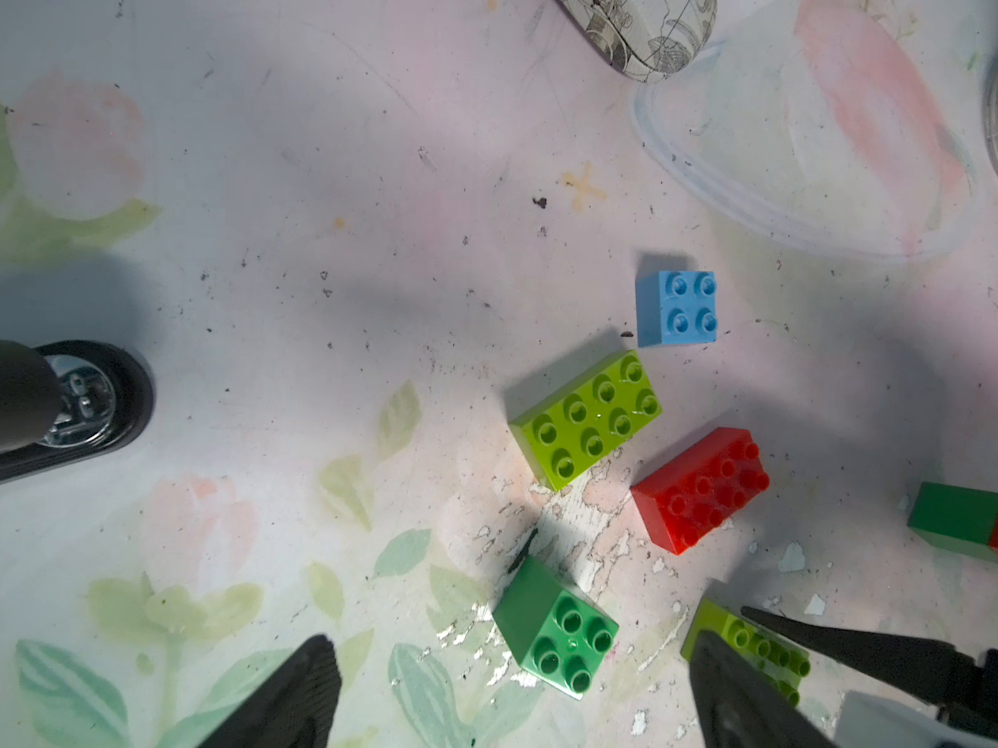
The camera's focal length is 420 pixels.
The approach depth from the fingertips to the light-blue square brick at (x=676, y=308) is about 13.3 cm.
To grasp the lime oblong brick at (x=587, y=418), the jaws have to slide right.
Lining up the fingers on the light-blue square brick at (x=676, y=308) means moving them 7.8 cm right and 3.4 cm up.
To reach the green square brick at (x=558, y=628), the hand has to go right.
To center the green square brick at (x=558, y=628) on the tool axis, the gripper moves 1.8 cm right and 5.8 cm down.
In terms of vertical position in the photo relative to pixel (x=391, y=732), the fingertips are further up.
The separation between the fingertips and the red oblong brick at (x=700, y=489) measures 14.3 cm.
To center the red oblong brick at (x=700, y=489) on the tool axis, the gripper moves 9.2 cm right and 4.0 cm down.
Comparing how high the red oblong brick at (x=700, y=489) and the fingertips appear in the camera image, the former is higher.
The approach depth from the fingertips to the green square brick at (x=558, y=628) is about 4.5 cm.
